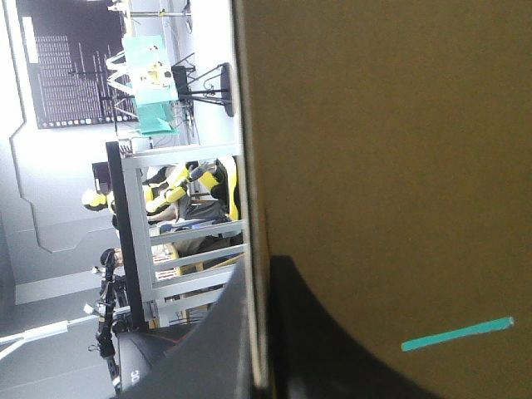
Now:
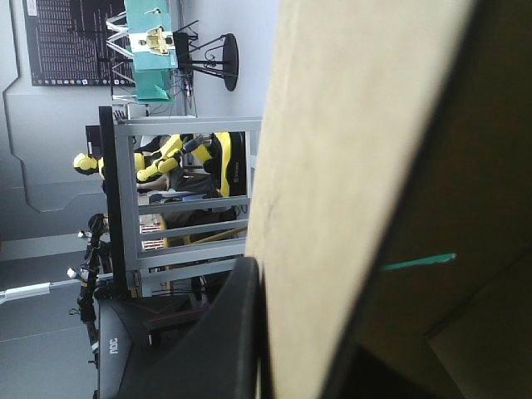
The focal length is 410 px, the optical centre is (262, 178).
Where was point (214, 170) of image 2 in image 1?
[222, 196]
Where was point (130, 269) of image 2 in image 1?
[147, 300]
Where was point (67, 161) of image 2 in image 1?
[76, 199]
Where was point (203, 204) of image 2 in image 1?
[213, 230]
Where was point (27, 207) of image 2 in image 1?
[38, 248]
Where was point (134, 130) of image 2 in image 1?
[141, 163]
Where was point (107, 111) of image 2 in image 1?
[114, 146]
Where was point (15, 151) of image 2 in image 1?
[24, 194]
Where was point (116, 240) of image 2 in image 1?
[131, 272]
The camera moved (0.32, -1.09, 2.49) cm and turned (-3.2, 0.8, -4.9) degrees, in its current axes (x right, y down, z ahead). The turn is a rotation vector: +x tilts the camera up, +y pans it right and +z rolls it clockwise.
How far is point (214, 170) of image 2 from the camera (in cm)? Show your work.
In image 1: (222, 196)
Lens distortion: small
With the camera's turn undone = (222, 196) rotated by (3.2, -0.8, 4.9) degrees = (216, 169)
Disparity in x = 216 - 214 = 2 px, too small to triangulate
Depth ≈ 348.1 cm
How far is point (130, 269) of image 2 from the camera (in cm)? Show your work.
In image 1: (147, 300)
Lens distortion: small
With the camera's turn undone = (147, 300) rotated by (3.2, -0.8, 4.9) degrees = (134, 266)
Disparity in x = 134 - 130 = 4 px, too small to triangulate
Depth ≈ 176.3 cm
